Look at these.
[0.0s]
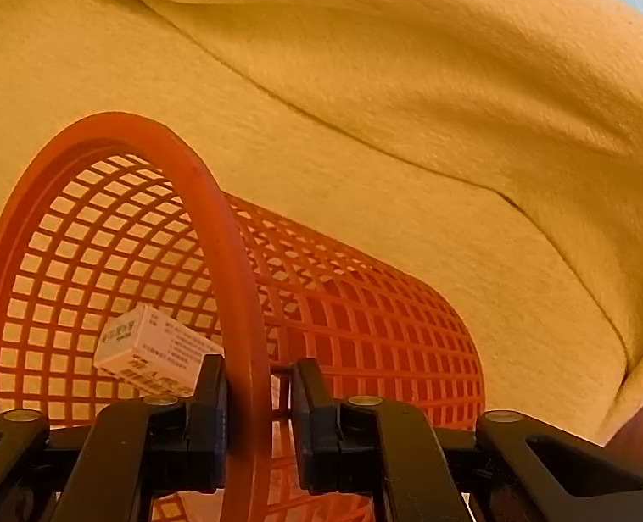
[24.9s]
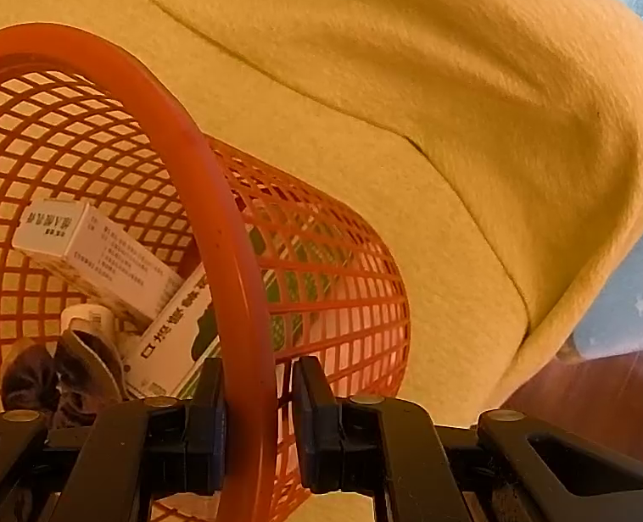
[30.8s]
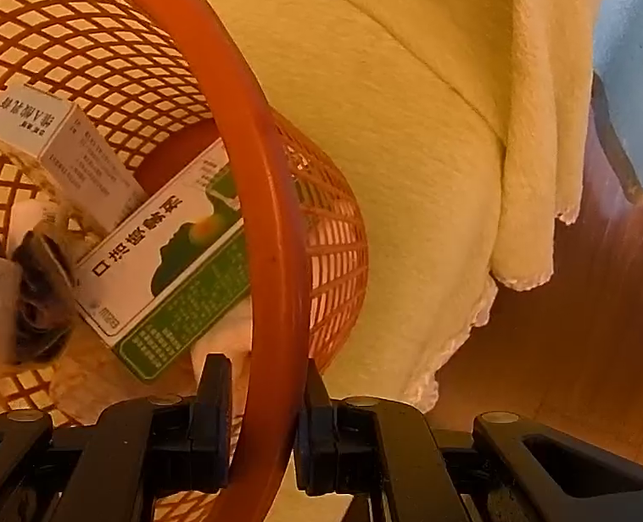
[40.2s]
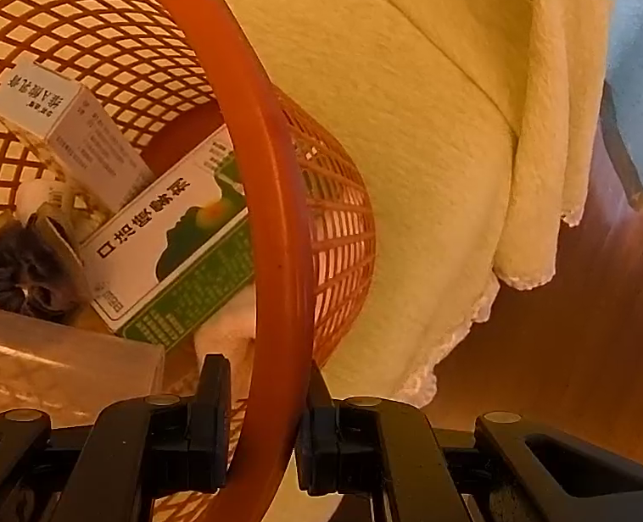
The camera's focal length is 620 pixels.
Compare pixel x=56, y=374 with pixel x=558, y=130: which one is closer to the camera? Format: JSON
{"result": "pixel x=56, y=374"}
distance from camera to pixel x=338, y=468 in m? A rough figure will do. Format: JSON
{"result_m": 0.09}
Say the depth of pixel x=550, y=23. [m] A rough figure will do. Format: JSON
{"result_m": 0.22}
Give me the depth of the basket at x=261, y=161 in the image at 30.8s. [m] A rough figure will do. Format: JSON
{"result_m": 0.10}
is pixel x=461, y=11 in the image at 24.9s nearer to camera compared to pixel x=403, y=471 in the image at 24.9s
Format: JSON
{"result": false}
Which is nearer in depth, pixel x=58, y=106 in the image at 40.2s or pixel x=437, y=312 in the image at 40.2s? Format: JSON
{"result": "pixel x=58, y=106 in the image at 40.2s"}
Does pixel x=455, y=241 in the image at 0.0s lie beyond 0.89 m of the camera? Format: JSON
{"result": false}
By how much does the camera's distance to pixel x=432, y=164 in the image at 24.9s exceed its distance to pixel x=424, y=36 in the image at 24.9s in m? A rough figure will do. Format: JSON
{"result_m": 0.08}
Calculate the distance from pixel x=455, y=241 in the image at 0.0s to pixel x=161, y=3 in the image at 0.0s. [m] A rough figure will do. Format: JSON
{"result_m": 0.26}
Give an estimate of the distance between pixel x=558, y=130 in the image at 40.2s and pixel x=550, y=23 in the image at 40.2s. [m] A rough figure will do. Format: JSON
{"result_m": 0.07}
